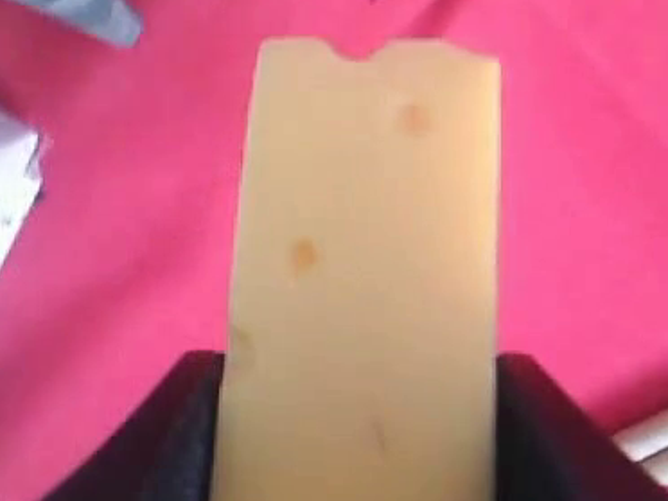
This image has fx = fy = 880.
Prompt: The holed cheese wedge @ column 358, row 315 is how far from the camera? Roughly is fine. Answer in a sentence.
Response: From where the picture was taken, the holed cheese wedge @ column 358, row 315 is about 4 inches away.

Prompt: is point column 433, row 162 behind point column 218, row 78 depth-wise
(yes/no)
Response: No.

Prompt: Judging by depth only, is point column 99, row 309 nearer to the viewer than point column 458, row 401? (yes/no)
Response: No.

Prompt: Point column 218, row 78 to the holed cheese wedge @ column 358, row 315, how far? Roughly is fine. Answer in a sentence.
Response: The real-world distance between point column 218, row 78 and the holed cheese wedge @ column 358, row 315 is approximately 4 inches.

